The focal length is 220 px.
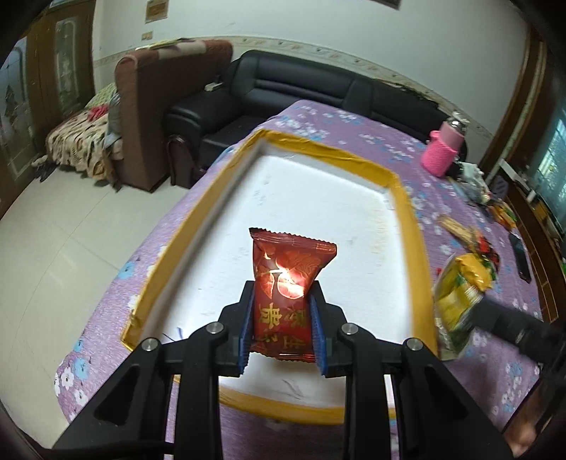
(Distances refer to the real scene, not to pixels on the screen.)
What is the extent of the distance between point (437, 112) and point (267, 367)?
1.787 metres

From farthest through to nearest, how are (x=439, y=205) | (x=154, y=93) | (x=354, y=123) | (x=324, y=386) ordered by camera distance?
(x=154, y=93)
(x=354, y=123)
(x=439, y=205)
(x=324, y=386)

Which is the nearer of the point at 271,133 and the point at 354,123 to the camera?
the point at 271,133

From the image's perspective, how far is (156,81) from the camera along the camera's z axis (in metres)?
0.791

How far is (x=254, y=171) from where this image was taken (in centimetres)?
28.9

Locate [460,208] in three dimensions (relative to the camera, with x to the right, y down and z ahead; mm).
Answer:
(419, -59, 379)

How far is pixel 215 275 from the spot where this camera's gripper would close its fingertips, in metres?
0.079

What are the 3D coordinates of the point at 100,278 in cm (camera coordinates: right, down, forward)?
(-94.9, 23.7, 84.1)

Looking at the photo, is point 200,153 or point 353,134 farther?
point 200,153

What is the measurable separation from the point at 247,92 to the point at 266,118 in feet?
0.785

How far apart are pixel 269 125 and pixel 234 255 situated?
1.061 ft

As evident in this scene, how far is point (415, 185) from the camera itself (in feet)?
1.257

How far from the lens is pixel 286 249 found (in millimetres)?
113

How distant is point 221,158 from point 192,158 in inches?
38.91

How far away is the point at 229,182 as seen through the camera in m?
0.239

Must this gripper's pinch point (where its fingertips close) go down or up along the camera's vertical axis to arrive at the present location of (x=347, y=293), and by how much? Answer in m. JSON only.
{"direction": "down", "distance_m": 0.023}

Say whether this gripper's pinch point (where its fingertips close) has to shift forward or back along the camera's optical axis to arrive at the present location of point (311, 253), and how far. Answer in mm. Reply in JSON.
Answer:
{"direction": "back", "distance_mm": 21}

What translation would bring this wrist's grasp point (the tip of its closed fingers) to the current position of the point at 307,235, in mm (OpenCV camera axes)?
(30, -33, 105)

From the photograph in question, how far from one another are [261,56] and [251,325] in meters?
1.660

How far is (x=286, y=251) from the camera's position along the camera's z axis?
112 millimetres

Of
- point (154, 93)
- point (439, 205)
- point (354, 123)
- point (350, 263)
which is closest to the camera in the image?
point (350, 263)

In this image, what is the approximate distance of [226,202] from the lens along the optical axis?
239 mm

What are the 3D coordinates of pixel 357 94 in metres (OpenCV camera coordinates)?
(0.501, -0.903, 1.146)

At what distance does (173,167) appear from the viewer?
1240mm

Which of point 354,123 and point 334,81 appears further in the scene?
point 334,81

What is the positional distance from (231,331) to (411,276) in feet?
0.693

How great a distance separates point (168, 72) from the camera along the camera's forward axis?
82.1cm
